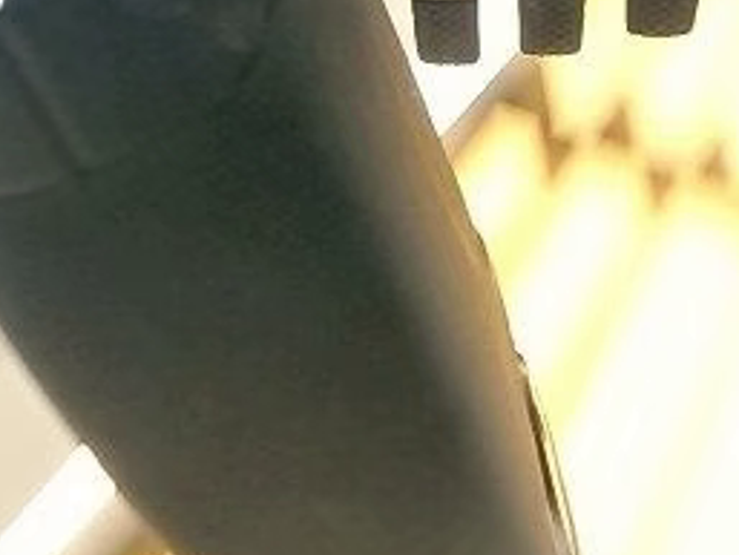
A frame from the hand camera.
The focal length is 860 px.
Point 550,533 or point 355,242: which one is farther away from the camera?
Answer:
The more distant is point 550,533.
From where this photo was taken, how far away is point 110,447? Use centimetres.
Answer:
Maybe 7.1 centimetres.
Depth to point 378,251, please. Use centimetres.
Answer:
Maybe 6.1 centimetres.
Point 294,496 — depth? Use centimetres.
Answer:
7.5 centimetres or so.
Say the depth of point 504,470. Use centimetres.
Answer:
8.0 centimetres or so.
